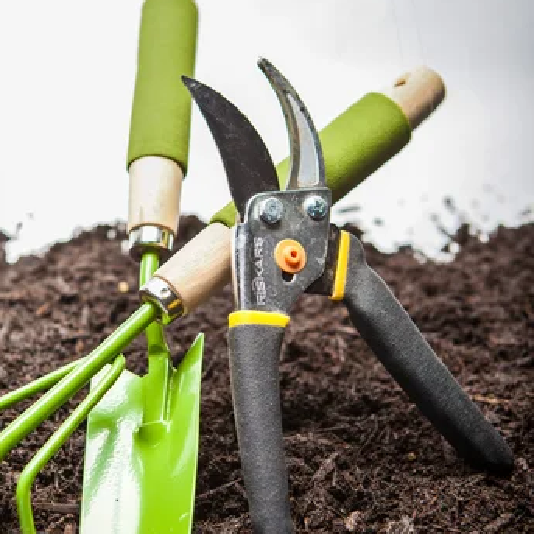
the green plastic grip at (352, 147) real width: 2.8 cm
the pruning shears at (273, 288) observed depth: 44.1 cm
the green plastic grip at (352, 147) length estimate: 9.5 cm
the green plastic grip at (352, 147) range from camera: 50.7 cm
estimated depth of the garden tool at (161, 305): 47.1 cm
